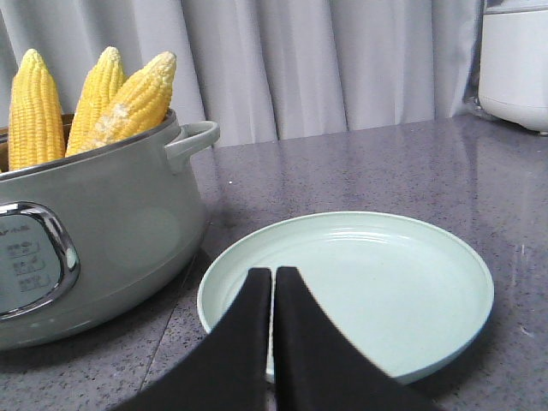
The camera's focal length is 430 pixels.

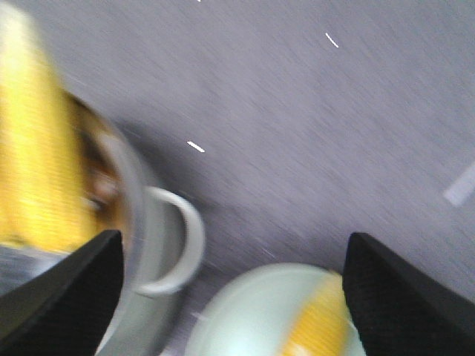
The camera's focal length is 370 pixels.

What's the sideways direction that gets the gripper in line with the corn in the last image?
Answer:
right
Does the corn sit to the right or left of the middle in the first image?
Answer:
left
